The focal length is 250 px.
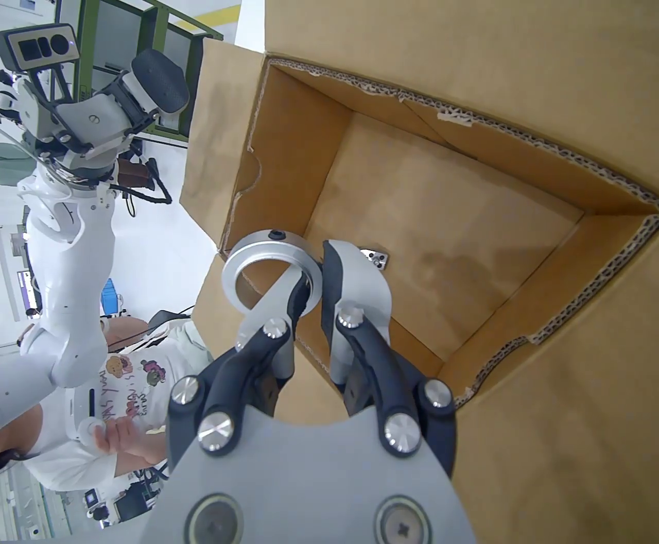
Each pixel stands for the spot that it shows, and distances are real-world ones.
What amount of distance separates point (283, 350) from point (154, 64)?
0.307 metres

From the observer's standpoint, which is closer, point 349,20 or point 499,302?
point 349,20

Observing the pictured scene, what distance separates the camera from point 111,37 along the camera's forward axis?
1.199 m

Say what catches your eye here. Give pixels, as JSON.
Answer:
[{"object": "metal ring", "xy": [257, 243]}]

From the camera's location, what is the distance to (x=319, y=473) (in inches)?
2.04

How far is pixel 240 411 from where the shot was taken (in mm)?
63

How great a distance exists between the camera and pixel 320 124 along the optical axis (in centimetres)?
31.5

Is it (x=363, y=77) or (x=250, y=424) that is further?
(x=363, y=77)

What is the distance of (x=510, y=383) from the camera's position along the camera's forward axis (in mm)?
133

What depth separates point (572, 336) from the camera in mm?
109

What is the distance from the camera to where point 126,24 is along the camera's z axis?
1.212 m

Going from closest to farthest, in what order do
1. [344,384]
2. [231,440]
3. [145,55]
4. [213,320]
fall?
1. [231,440]
2. [344,384]
3. [145,55]
4. [213,320]

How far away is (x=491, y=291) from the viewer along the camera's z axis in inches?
10.32

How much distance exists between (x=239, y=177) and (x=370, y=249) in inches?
7.83

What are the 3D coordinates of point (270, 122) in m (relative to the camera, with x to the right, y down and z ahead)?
(-0.053, -0.156, 0.268)

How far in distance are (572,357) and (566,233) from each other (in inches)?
6.57

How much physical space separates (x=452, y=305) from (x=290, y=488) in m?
0.296

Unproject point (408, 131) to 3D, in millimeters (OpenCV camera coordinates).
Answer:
(111, -162, 293)
